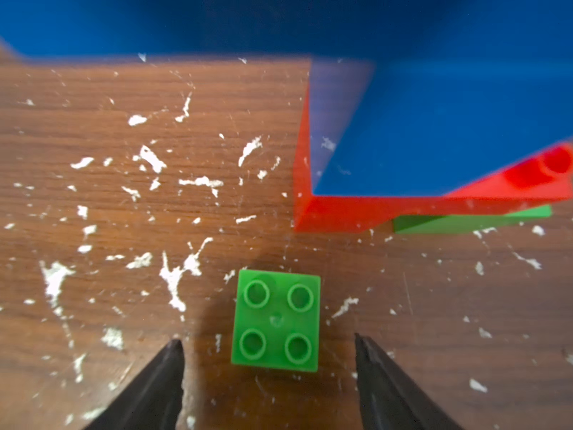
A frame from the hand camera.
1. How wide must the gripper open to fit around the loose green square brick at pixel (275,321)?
Around 0.031m across.
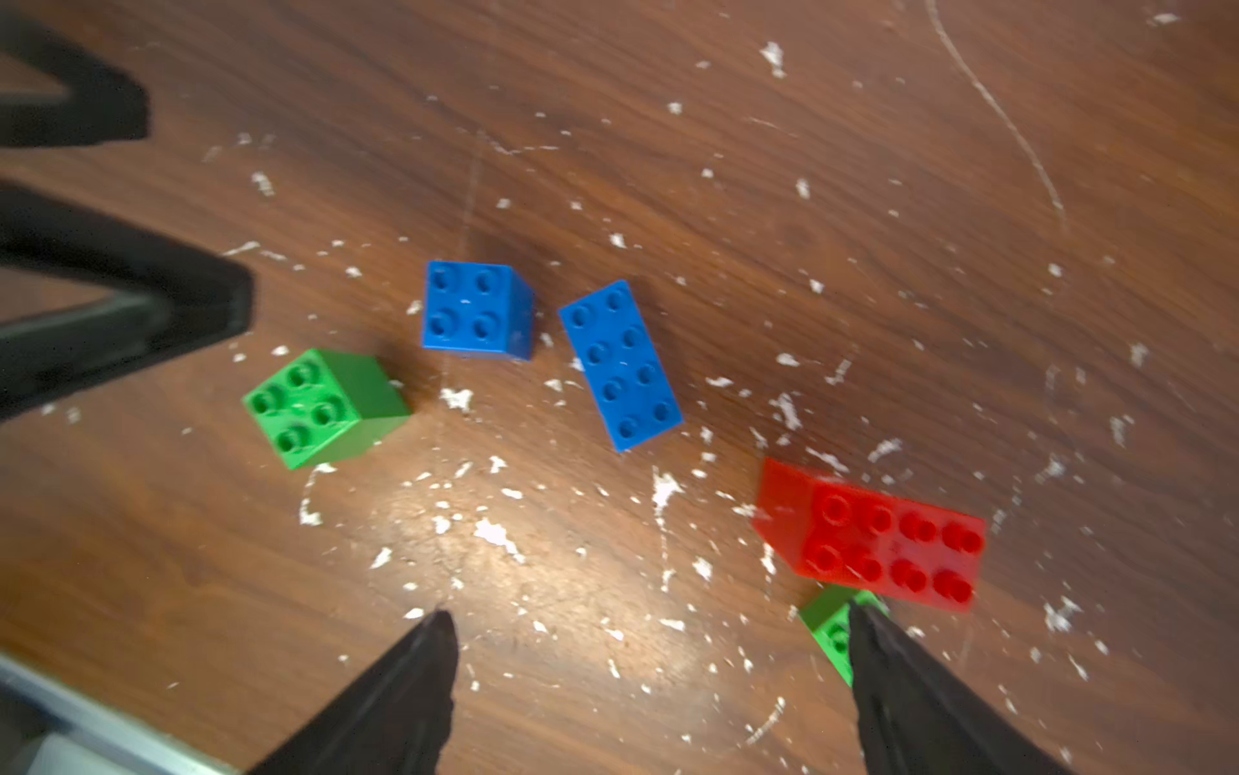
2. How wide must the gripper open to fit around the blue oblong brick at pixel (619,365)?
Around 0.032m across.
